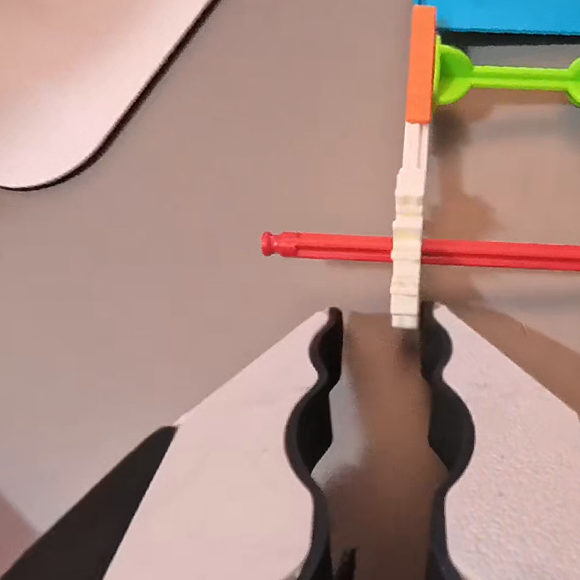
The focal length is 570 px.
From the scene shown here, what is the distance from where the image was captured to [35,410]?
17.8cm

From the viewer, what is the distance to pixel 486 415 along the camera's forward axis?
90mm

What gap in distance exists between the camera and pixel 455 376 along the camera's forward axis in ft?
0.33

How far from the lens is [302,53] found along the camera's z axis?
197 millimetres

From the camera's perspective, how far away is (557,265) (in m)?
0.13

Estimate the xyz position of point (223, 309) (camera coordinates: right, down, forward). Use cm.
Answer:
(-1.7, 0.8, 17.2)

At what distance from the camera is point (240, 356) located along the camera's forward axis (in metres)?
0.17

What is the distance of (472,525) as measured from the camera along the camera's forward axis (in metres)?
0.07

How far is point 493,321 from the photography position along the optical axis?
0.15m

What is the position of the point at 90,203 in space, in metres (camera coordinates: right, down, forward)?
(-0.059, -0.024, 0.200)

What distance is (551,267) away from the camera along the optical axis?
133 millimetres
